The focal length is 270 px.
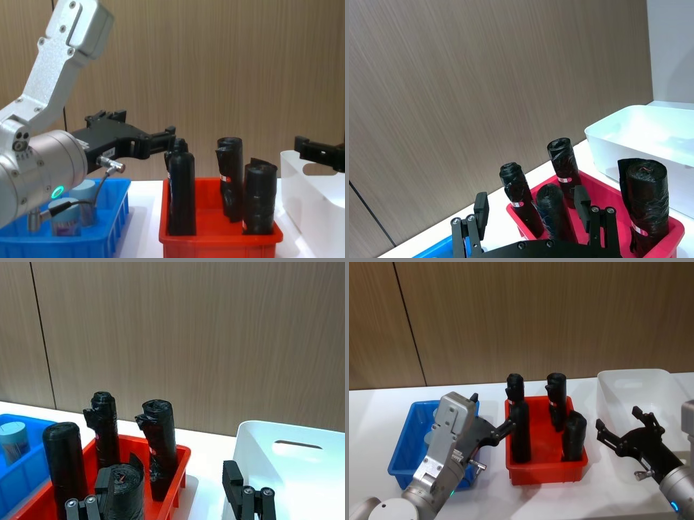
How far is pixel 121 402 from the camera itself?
68.4cm

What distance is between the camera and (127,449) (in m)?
0.491

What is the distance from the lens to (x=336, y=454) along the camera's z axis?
1.408 ft

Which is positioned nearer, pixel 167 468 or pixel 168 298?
pixel 167 468

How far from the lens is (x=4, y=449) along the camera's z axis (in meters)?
0.480

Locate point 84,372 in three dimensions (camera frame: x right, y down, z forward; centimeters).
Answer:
(-22.5, -4.9, 68.1)

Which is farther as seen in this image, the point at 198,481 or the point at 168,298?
the point at 168,298

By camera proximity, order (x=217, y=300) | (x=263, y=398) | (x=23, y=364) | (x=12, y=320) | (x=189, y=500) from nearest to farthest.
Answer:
(x=189, y=500) < (x=217, y=300) < (x=263, y=398) < (x=12, y=320) < (x=23, y=364)

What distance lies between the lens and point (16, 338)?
0.698m

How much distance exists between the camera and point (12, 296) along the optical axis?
0.653 metres

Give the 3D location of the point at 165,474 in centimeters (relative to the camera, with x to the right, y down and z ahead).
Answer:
(-1.1, 13.1, 42.1)

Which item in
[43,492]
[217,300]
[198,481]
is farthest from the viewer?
[217,300]

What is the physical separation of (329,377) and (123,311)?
0.449m

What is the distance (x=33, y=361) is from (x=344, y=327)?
0.725 metres

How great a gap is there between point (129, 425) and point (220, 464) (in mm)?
255

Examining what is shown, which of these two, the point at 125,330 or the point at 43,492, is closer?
the point at 43,492

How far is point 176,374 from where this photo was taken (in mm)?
616

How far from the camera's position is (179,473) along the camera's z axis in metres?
0.398

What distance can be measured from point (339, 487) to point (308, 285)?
349mm

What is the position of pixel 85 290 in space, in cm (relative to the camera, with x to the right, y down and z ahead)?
(-19.9, -23.1, 60.2)

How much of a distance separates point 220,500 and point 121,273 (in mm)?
488

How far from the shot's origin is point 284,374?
55.2cm

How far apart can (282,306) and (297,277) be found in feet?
0.174
